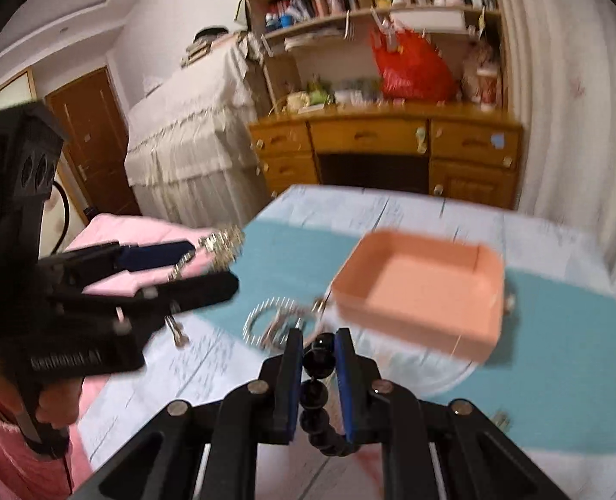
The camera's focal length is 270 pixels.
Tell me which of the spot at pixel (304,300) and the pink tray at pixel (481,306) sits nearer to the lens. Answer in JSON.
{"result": "pink tray at pixel (481,306)"}
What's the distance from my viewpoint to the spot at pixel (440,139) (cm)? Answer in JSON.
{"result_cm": 79.2}
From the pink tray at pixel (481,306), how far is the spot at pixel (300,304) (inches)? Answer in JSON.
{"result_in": 8.6}
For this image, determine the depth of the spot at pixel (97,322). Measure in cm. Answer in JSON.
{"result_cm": 7.4}
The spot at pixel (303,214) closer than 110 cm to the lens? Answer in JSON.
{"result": true}
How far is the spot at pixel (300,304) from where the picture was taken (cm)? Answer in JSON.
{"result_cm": 32.3}
